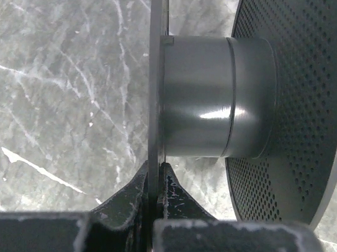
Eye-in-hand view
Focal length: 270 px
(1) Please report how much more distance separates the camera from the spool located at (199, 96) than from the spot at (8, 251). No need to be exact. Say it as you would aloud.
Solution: Eleven centimetres.
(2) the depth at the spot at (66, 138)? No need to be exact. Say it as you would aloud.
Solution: Twenty-nine centimetres.
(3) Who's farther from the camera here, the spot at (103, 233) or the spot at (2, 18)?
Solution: The spot at (2, 18).
